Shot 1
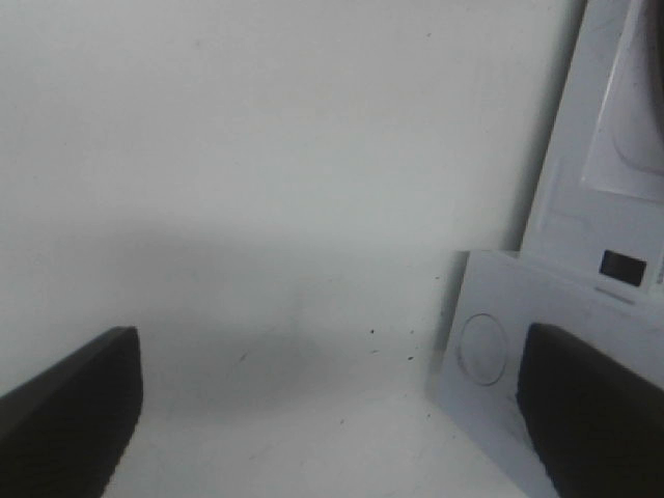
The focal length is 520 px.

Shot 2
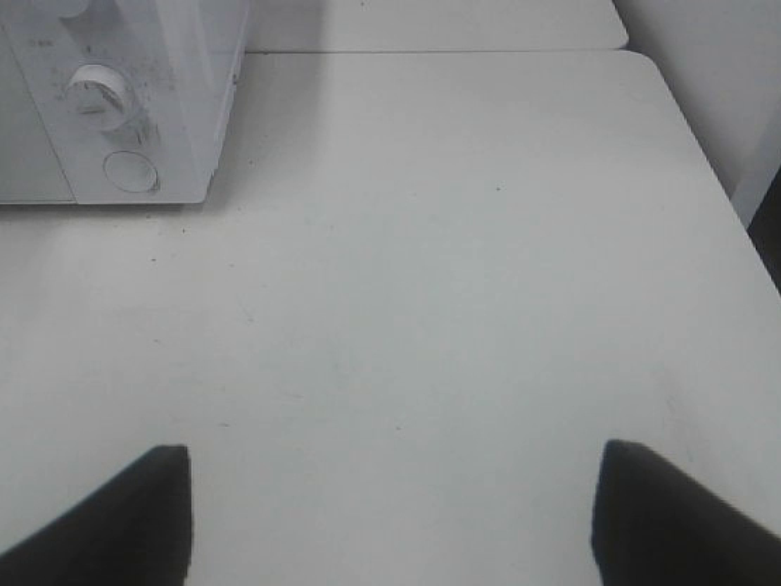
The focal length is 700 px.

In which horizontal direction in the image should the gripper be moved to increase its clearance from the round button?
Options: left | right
right
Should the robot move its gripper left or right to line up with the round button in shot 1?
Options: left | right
right
